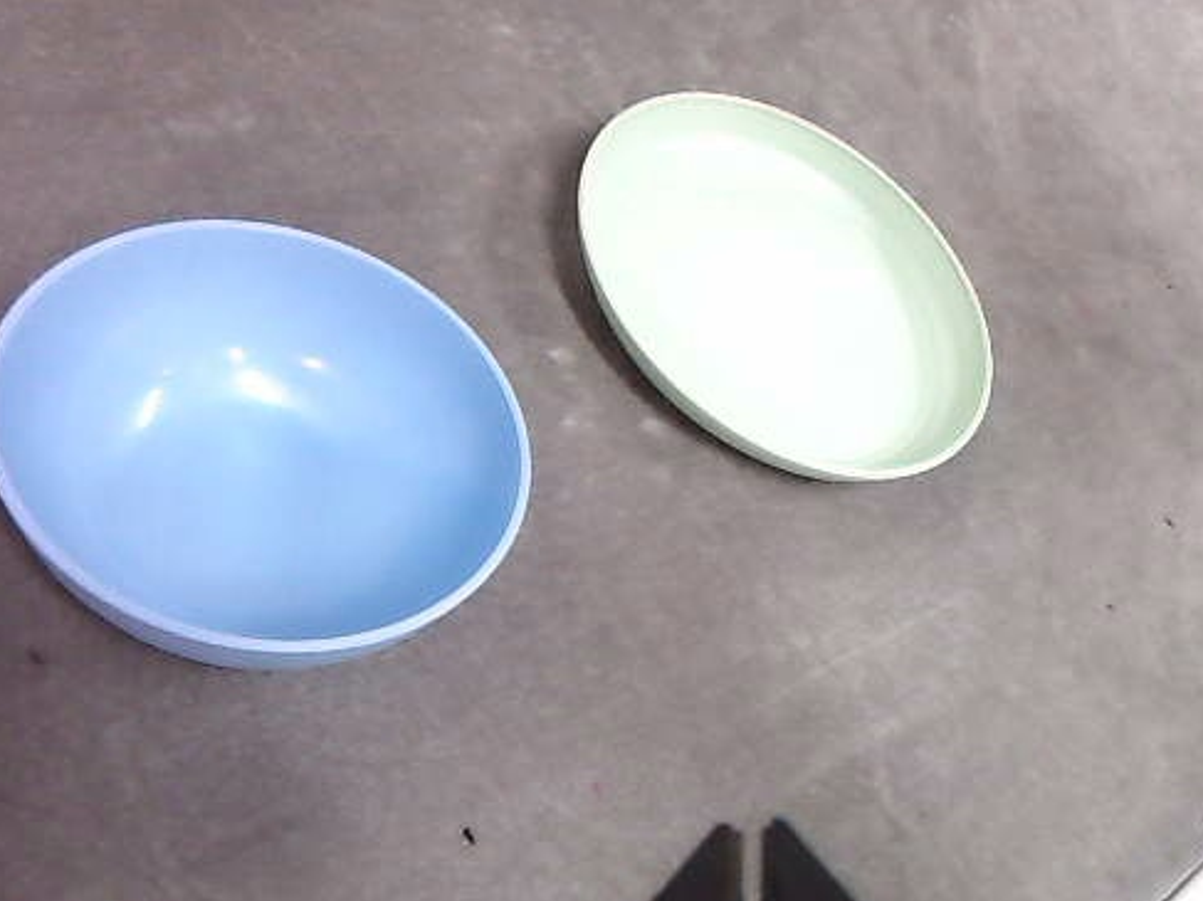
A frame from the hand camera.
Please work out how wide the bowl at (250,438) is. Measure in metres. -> That'd be about 0.133 metres.
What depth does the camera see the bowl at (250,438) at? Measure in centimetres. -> Roughly 34.1 centimetres from the viewpoint.
